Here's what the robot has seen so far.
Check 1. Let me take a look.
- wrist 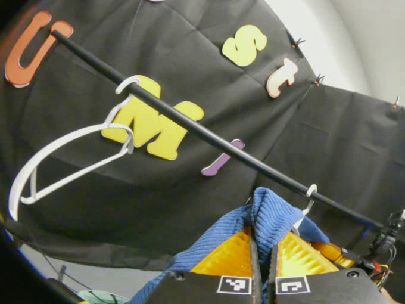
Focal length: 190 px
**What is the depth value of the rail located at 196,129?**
It's about 24.0 cm away.

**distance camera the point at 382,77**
The depth is 149.0 cm.

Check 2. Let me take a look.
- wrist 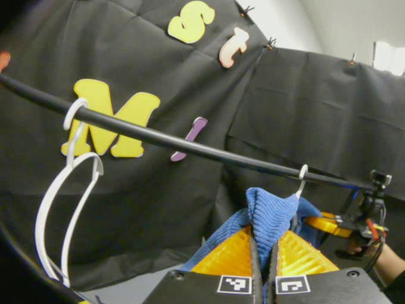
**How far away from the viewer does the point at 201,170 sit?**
Roughly 108.8 cm from the viewpoint.

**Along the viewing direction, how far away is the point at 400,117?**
The camera is 49.8 cm from the point at 400,117.

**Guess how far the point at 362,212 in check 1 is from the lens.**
Its depth is about 55.9 cm.

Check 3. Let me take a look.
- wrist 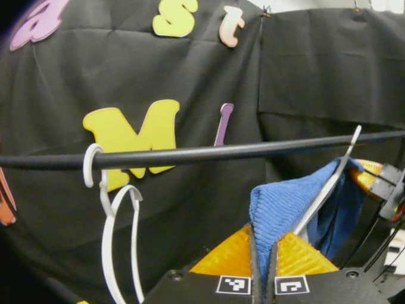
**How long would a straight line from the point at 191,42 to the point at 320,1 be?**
Somewhere around 258.8 cm.

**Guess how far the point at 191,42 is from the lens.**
Roughly 62.5 cm from the viewpoint.

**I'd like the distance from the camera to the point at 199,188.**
Roughly 85.3 cm from the viewpoint.

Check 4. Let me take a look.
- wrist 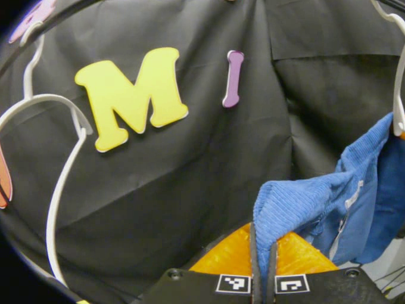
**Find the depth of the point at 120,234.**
The point at 120,234 sits about 58.9 cm away.

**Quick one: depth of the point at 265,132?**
Somewhere near 92.5 cm.

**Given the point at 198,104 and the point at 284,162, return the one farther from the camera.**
The point at 284,162 lies farther out.

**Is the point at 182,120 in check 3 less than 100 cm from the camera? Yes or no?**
Yes.

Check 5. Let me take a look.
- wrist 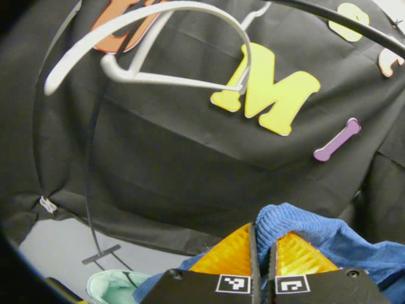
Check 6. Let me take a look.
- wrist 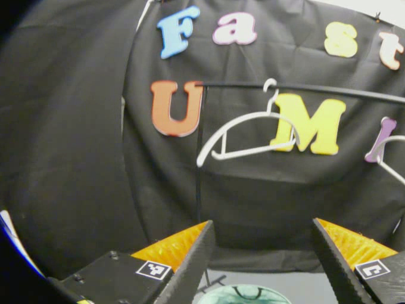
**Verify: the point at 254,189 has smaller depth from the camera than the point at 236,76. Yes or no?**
No.

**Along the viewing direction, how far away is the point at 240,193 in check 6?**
Close to 91.4 cm.

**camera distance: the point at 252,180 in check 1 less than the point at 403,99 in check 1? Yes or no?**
Yes.

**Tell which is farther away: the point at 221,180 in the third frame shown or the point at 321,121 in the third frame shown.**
Looks like the point at 221,180 in the third frame shown.

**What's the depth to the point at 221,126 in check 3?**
Around 86.8 cm.

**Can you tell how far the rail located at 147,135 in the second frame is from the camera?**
Maybe 20.5 cm.

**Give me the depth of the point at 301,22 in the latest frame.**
About 60.8 cm from the camera.

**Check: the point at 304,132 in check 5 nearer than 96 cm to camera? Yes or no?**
Yes.

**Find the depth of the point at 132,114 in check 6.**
Estimated at 88.4 cm.

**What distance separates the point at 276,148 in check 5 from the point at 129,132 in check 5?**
Looks like 57.0 cm.

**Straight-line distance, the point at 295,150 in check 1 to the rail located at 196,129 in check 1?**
approx 86.2 cm

